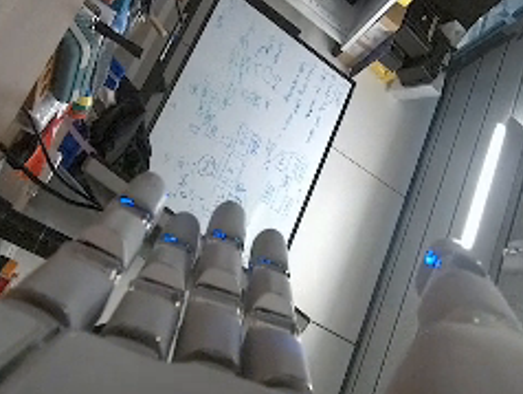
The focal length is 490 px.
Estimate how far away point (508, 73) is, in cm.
260.6
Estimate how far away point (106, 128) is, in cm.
152.0
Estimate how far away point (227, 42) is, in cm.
220.7
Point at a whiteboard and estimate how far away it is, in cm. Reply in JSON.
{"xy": [242, 130], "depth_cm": 222.6}
